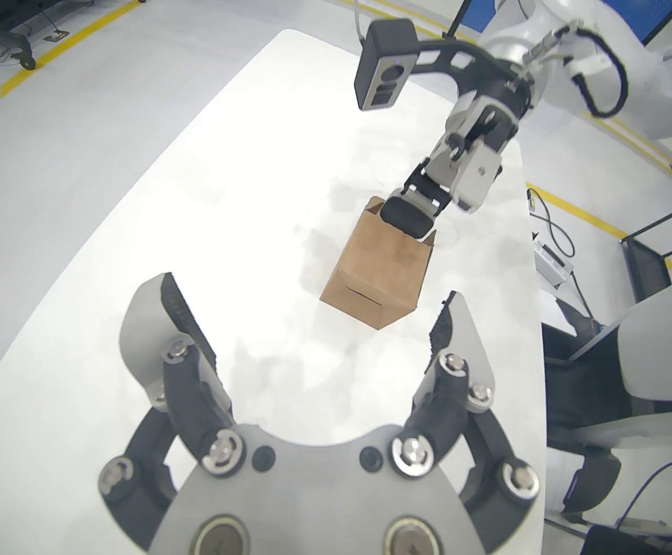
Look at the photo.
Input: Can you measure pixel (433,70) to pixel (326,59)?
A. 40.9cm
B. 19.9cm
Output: A
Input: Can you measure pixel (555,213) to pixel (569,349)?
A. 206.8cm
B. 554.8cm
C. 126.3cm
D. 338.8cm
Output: C
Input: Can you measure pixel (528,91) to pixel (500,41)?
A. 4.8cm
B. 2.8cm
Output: A
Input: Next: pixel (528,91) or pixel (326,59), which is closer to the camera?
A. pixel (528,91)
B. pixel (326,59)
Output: A
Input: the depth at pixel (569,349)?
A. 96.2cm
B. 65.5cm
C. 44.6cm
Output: B
